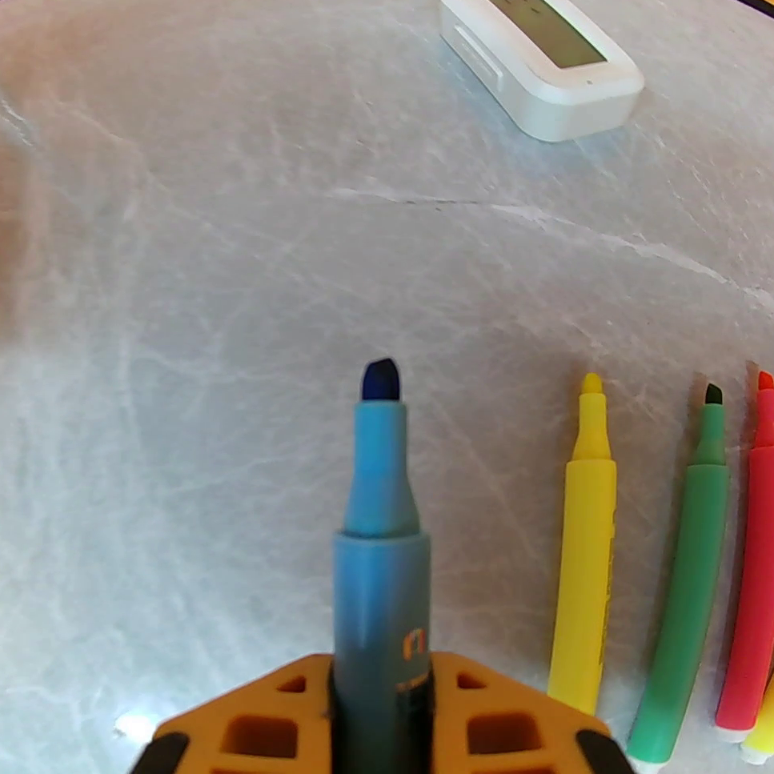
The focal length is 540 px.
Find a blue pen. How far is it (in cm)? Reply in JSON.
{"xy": [382, 681], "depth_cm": 7.0}
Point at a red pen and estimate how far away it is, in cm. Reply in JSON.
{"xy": [755, 630], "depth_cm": 11.6}
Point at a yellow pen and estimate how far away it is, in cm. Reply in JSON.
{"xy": [588, 531], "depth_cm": 13.3}
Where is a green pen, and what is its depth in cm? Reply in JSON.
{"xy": [705, 493], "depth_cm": 13.0}
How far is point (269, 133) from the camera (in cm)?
19.0
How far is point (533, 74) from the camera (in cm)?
15.3
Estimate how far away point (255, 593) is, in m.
0.151
